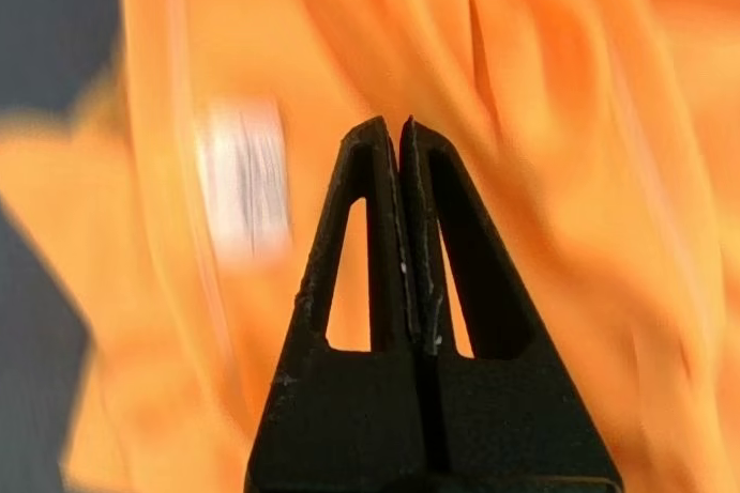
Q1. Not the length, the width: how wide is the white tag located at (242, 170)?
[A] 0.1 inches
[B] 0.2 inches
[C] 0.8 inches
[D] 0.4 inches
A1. C

